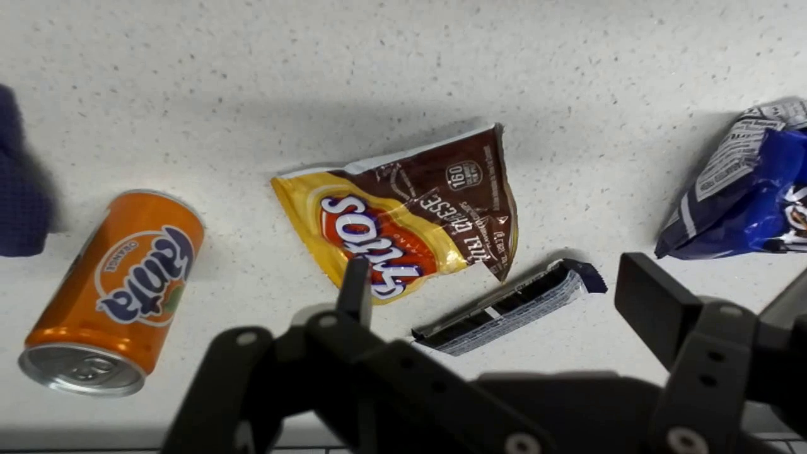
**How wide is the upright can where the fingers would close on it? Measure in inches. Leave out the unit.**
2.2

**distance from camera to the black wrapper? Measure in inches. Leave out the unit.**
13.5

**What's the 3D distance the black wrapper at pixel (510, 308) to the upright can at pixel (123, 284)? Measure in inches. Leave out the unit.**
9.8

